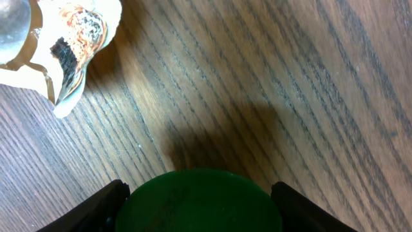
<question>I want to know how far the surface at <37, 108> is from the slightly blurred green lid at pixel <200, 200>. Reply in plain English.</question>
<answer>Straight line: 4.3in.</answer>
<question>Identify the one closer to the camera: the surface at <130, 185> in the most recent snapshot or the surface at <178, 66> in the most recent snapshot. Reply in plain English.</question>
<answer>The surface at <178, 66> in the most recent snapshot is nearer.</answer>
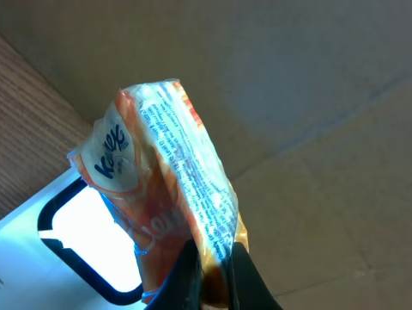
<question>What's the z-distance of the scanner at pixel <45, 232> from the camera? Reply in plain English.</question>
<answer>5.6in or so.</answer>
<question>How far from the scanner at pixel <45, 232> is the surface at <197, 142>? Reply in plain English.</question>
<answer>Estimated: 4.0in.</answer>
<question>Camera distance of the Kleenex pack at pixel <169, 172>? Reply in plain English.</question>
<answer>3.4in, roughly.</answer>
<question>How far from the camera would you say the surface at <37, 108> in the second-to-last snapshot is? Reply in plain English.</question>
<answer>The surface at <37, 108> in the second-to-last snapshot sits about 4.7in away.</answer>
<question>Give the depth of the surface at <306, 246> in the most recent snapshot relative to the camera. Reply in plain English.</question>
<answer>Roughly 9.9in from the viewpoint.</answer>
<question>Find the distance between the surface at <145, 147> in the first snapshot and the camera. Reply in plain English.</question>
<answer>Estimated at 4.7in.</answer>
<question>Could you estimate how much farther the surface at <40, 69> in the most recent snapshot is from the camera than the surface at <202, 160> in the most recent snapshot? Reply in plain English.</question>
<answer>Around 6.9in, I think.</answer>
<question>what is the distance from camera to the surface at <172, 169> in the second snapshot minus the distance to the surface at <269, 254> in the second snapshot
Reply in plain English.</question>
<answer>Estimated -7.5in.</answer>
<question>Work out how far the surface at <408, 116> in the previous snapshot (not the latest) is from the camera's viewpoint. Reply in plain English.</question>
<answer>Looks like 4.0in.</answer>
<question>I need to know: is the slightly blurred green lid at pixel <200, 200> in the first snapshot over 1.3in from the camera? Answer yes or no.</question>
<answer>yes</answer>
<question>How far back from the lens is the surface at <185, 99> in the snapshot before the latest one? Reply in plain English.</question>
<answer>4.3in or so.</answer>
